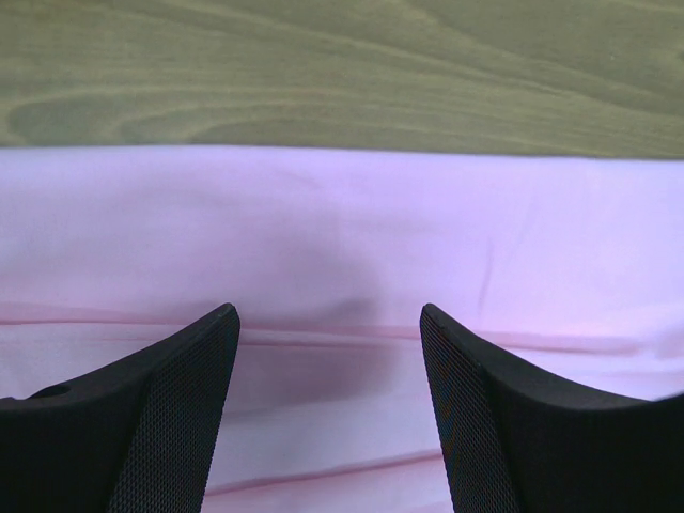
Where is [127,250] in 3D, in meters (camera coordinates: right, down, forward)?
(-0.077, -0.004, 0.147)

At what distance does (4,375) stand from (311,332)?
0.10 m

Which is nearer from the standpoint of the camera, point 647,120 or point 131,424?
point 131,424

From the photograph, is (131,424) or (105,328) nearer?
(131,424)

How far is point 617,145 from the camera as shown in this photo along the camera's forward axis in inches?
8.00

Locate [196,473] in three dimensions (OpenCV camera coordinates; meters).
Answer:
(-0.039, 0.056, 0.108)

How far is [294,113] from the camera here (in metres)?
0.16

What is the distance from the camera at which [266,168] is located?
0.522ft

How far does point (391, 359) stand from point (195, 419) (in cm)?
9.0

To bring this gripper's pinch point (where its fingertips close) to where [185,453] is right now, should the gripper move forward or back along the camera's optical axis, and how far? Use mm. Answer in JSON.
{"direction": "back", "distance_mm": 48}

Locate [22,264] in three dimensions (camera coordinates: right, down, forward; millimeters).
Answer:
(-108, 1, 138)

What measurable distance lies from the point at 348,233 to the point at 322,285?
0.077 ft

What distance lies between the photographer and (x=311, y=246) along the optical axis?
16.5cm

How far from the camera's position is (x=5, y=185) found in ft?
0.45

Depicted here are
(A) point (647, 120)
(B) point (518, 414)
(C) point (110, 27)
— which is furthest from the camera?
(A) point (647, 120)

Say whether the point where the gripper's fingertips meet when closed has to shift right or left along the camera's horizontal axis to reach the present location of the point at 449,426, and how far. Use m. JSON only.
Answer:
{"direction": "right", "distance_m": 0.034}

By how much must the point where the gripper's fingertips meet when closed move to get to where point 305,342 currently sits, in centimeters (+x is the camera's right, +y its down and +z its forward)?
(-0.9, 1.3, 1.6)

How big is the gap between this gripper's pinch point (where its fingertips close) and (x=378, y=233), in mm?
43

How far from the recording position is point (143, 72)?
0.15m

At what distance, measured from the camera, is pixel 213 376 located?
12.1 centimetres

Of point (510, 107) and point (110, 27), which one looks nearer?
point (110, 27)

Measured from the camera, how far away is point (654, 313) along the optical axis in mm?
213

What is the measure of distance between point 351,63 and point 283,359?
0.12m

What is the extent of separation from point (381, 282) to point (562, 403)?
4.44 inches

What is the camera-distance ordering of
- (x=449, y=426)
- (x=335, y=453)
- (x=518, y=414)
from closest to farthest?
(x=518, y=414) → (x=449, y=426) → (x=335, y=453)

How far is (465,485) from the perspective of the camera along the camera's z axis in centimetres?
9.6

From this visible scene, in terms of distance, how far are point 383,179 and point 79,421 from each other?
136 millimetres
